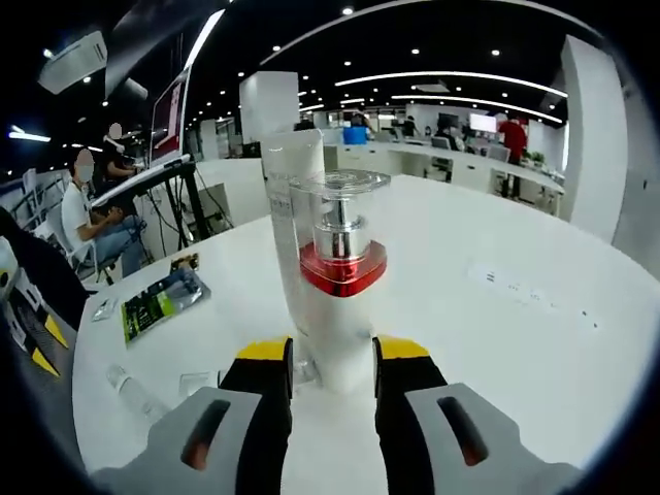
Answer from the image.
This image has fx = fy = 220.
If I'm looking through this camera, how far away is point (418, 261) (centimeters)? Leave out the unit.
31.2

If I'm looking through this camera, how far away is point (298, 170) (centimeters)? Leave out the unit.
11.2

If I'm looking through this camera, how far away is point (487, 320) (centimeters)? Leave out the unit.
19.4

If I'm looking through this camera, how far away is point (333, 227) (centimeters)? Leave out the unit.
8.8

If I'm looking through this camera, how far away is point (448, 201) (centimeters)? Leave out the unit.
55.8

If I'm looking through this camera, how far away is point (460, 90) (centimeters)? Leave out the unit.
369.9

